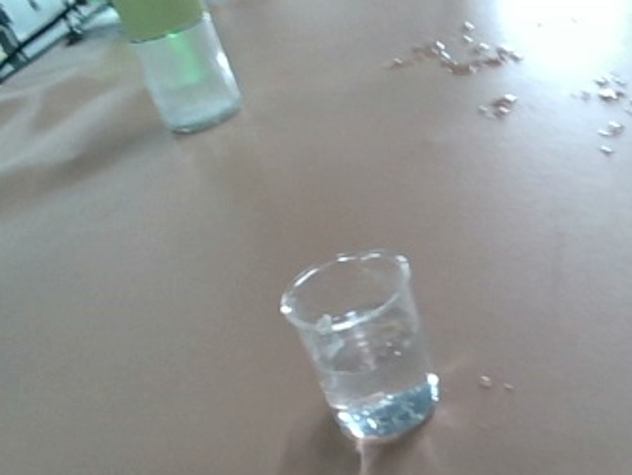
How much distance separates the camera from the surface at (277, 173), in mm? about 532 mm
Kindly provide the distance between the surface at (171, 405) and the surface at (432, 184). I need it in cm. about 20.6 cm
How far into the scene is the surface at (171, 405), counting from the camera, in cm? about 34.1 cm
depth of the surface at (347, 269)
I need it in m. about 0.295 m
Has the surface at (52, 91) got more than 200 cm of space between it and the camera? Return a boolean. false
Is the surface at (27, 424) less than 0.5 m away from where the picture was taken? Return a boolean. true
